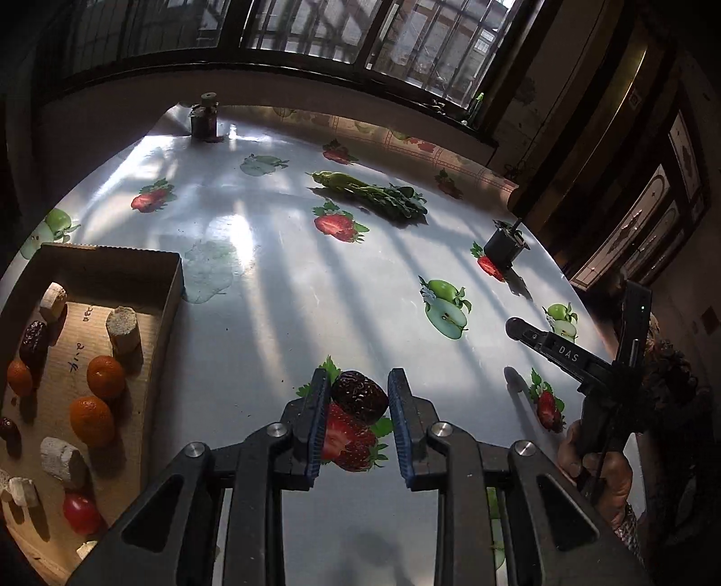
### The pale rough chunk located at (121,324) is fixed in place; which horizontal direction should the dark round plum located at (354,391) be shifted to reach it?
Left

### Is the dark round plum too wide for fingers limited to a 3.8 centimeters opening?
No

